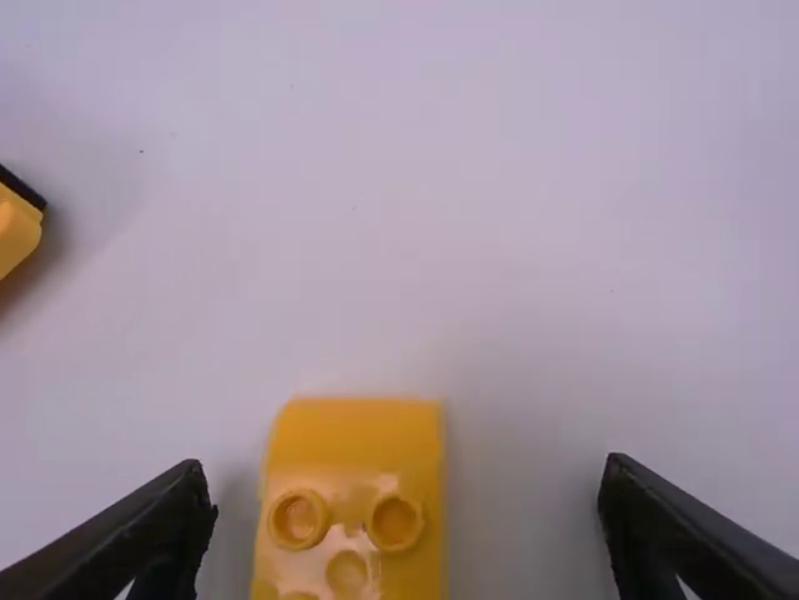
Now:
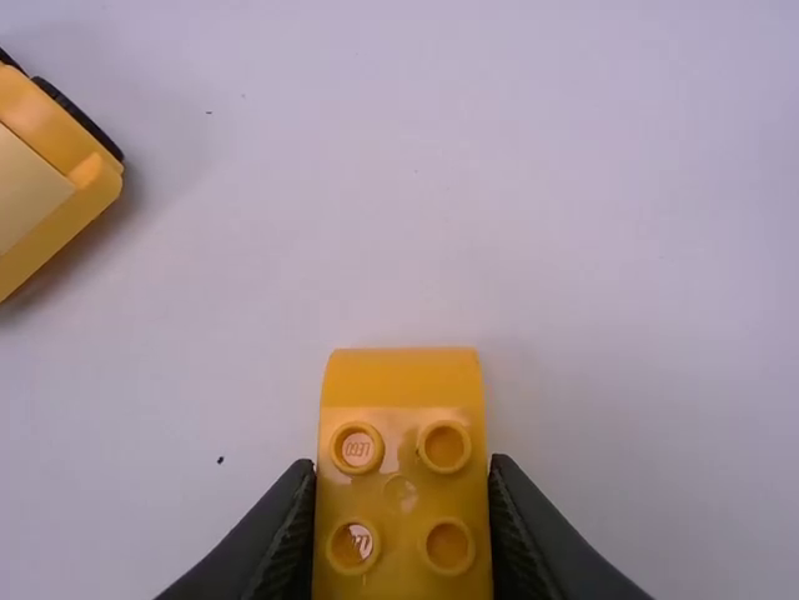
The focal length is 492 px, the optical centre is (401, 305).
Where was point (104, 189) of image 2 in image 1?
[20, 238]
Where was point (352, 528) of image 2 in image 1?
out of view
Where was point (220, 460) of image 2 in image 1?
hidden
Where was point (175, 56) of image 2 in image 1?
[102, 93]
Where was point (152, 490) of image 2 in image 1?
hidden
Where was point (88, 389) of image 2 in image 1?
[7, 456]
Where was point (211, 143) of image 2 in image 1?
[141, 182]
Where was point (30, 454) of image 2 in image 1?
out of view
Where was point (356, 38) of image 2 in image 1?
[290, 65]
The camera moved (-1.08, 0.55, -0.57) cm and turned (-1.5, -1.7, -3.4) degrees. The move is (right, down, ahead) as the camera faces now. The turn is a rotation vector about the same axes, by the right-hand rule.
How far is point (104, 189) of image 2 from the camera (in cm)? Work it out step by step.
Match in image 1: (20, 238)
Lens distortion: small
Corrected for the turn = (20, 238) rotated by (1.5, 1.7, 3.4) degrees = (46, 205)
Parallax in x = 46 - 104 = -58 px
Pixels from centre = 46 - 401 = -355 px
Depth = (focal length × move right - pixels from centre × move ahead) / parallax = (492 × (-1.08) - (-355) × (-0.57)) / (-58) = (-531.36 - 202.35) / (-58) = -733.71 / (-58) = 12.7 cm
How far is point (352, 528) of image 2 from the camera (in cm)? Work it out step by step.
Match in image 1: out of view, so can't triangulate
Depth by eye ≈ 8.4 cm
